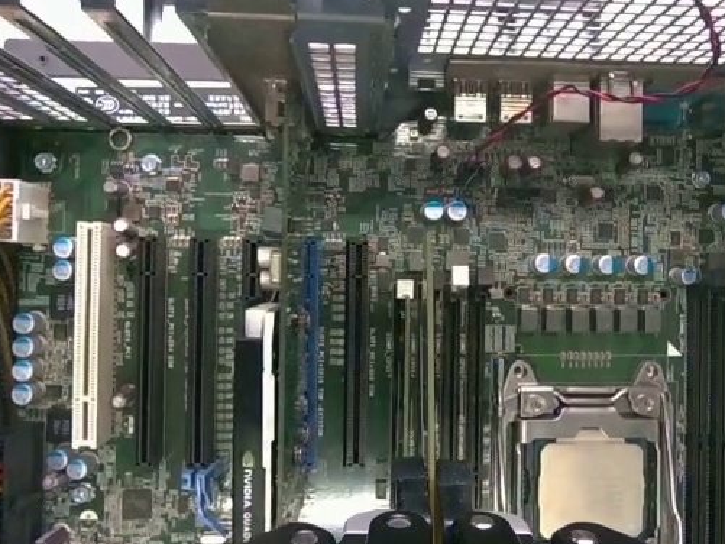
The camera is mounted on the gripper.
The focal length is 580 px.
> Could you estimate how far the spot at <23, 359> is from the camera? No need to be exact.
Around 23 cm.
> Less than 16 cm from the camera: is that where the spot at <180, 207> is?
No.
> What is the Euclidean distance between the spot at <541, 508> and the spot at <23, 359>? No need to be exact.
Around 21 cm.
